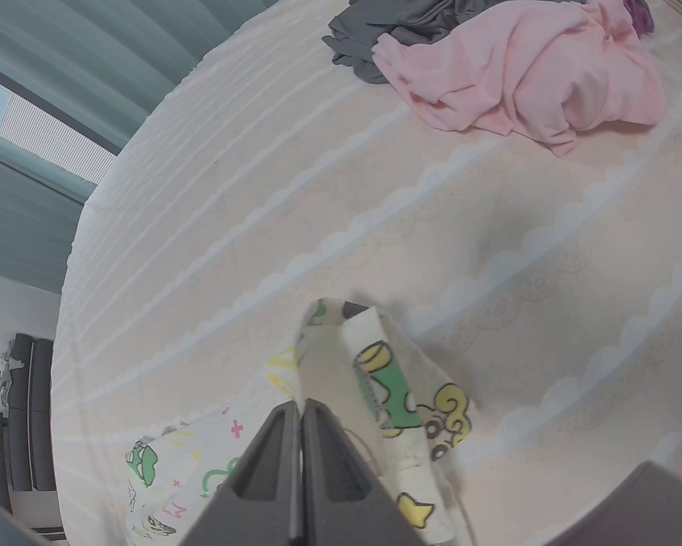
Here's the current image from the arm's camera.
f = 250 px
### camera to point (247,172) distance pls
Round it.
It's roughly 25 centimeters from the lens.

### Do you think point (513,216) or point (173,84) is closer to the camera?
Point (513,216), by the look of it.

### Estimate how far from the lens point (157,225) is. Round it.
Its depth is about 31 centimeters.

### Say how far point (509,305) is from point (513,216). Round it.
They're about 5 centimeters apart.

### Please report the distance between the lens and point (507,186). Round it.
15 centimeters from the camera.

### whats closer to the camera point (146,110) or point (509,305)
point (509,305)

